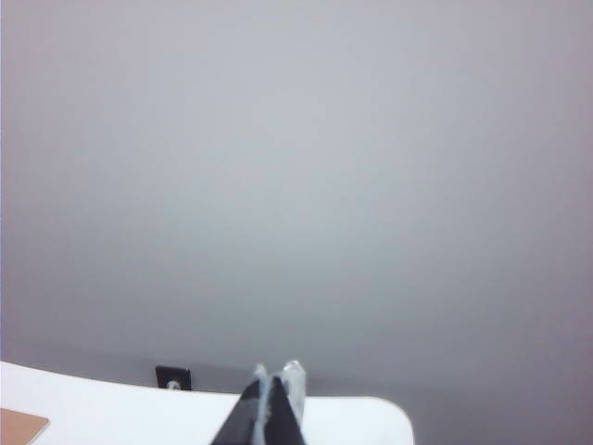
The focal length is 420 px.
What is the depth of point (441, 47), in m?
0.715
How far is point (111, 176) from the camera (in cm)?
89.7
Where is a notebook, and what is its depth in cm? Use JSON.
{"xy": [20, 425], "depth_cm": 52.4}
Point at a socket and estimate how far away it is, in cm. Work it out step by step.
Position in the image: (173, 376)
Opposite edges: (156, 376), (191, 379)
Size in the image = √((191 − 156)² + (379 − 376)²) = 35 px
Real size ≈ 9.2 cm
Depth = focal length × real size / size in the image = 420 × 9.2 / 35 = 110.4 cm
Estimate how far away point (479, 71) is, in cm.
71.5
